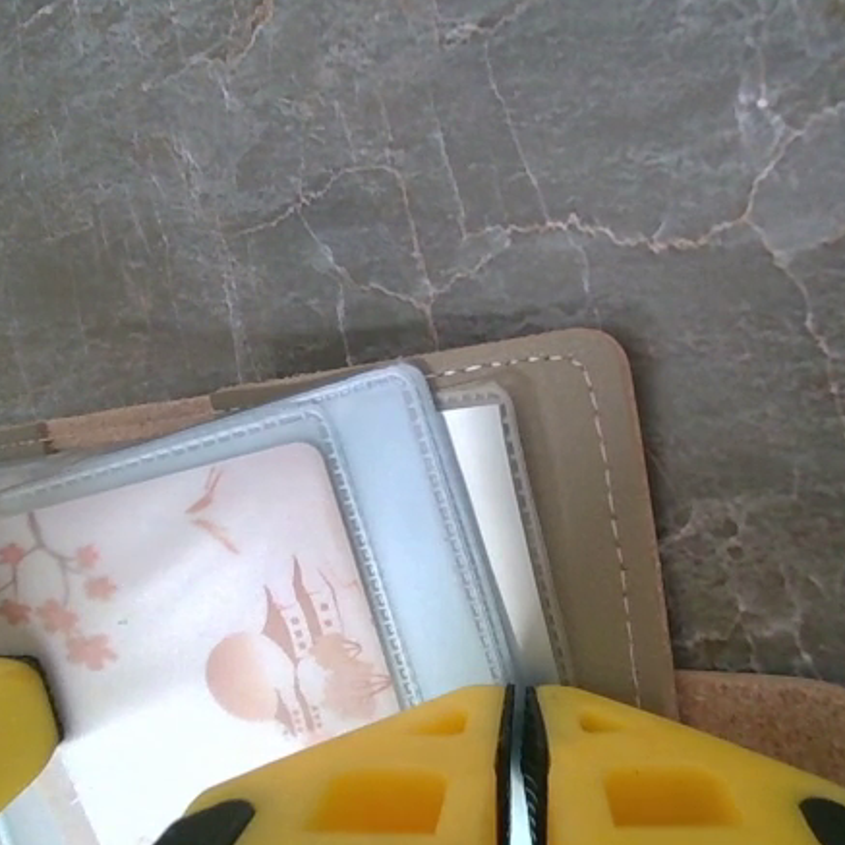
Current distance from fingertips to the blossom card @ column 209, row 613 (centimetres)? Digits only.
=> 4.5
